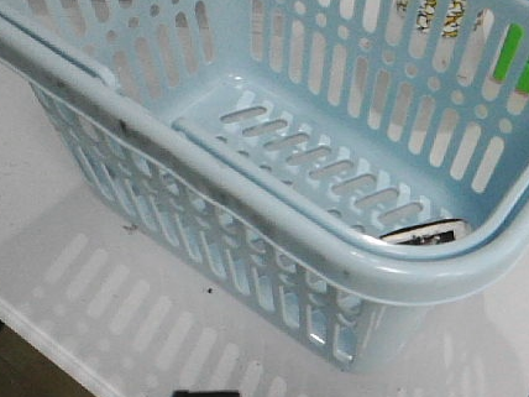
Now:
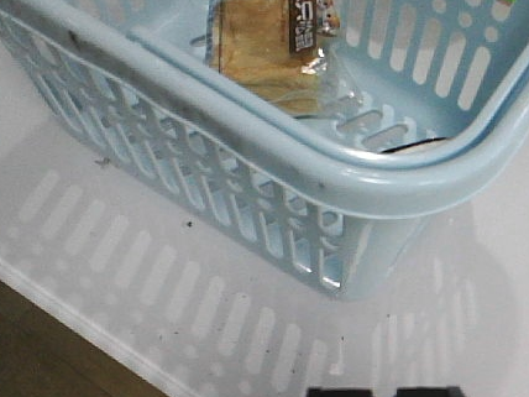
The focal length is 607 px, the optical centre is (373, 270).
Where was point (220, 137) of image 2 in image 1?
[252, 223]
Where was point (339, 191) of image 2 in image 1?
[361, 278]
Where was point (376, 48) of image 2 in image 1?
[396, 131]
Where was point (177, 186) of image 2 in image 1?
[200, 255]
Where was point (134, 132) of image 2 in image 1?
[164, 204]
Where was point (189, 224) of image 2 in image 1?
[209, 291]
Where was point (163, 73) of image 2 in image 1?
[204, 163]
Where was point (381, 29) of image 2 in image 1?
[401, 114]
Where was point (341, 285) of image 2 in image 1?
[353, 358]
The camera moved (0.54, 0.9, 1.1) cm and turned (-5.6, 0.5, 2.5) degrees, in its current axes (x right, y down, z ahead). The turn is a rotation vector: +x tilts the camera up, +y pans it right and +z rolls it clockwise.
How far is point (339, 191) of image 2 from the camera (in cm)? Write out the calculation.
Match in image 1: (361, 278)
Lens distortion: small
With the camera's turn undone = (361, 278) rotated by (5.6, -0.5, -2.5) degrees = (355, 219)
Disparity in y = 219 - 191 = 28 px
Pixels from centre = 219 - 270 = -51 px
Depth = (focal length * move down - pixels from centre * move ahead) / disparity = (607 * 0.9 - (-51) * 1.1) / 28 = (546.3 - (-56.1)) / 28 = 602.4 / 28 = 21.5 cm
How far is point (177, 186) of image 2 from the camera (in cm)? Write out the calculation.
Match in image 1: (200, 255)
Lens distortion: small
With the camera's turn undone = (200, 255) rotated by (5.6, -0.5, -2.5) degrees = (191, 203)
Disparity in y = 203 - 186 = 17 px
Pixels from centre = 203 - 270 = -67 px
Depth = (focal length * move down - pixels from centre * move ahead) / disparity = (607 * 0.9 - (-67) * 1.1) / 17 = (546.3 - (-73.7)) / 17 = 620 / 17 = 36.5 cm
